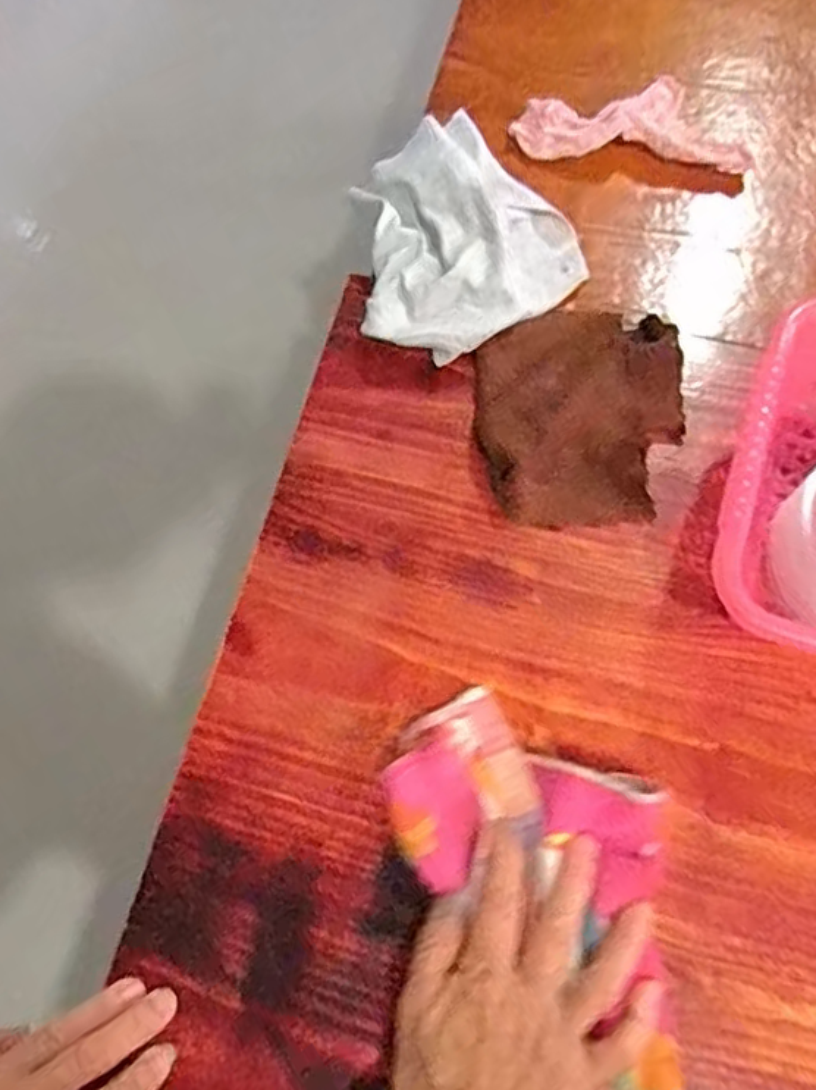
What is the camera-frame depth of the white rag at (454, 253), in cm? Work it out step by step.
Edge pixels: (383, 158), (535, 316)
True span parallel to the image plane ≈ 15.1 cm
Span in pixels = √((535 − 383)² + (316 − 158)²) = 219 px
Focal length ≈ 830 px
Depth = focal length × true span / span in pixels = 830 × 15.1 / 219 = 57.2 cm
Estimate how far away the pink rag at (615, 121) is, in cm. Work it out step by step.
Edge pixels: (508, 133), (747, 150)
True span parallel to the image plane ≈ 18.0 cm
Span in pixels = √((747 − 508)² + (150 − 133)²) = 240 px
Depth = focal length × true span / span in pixels = 830 × 18.0 / 240 = 62.2 cm
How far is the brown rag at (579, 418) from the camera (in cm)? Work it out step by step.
Edge pixels: (579, 309), (579, 527)
True span parallel to the image plane ≈ 13.6 cm
Span in pixels = 527 − 309 = 218 px
Depth = focal length × true span / span in pixels = 830 × 13.6 / 218 = 51.8 cm
